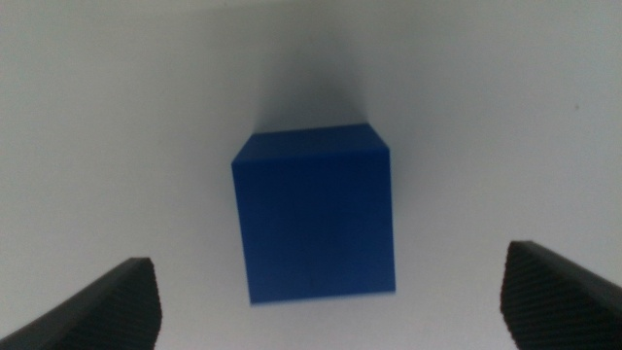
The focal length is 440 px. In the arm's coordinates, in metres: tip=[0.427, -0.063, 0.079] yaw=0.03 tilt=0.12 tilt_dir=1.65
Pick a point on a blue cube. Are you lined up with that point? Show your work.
Blue cube: pixel (315, 219)
Going straight down, the gripper lands at: (327, 246)
Error right in the picture ≈ -0.004 m
Error up in the picture ≈ 0.009 m
Picture right, in the arm's axes = (cos(yaw), sin(yaw)) = (cos(0.03), sin(0.03)) = (1.000, 0.030)
Picture up, in the arm's axes = (-sin(yaw), cos(yaw)) = (-0.030, 1.000)
Move = error right × picture right + error up × picture up = -0.004 × (1.000, 0.030) + 0.009 × (-0.030, 1.000) = (-0.004, 0.009) m
Goal = tip + move = (0.427, -0.063) + (-0.004, 0.009) = (0.423, -0.054) m
Length of the move = √((-0.004)² + 0.009²) = 0.010 m
Lined up (within 0.02 m)? 0.010 < 0.02, so yes
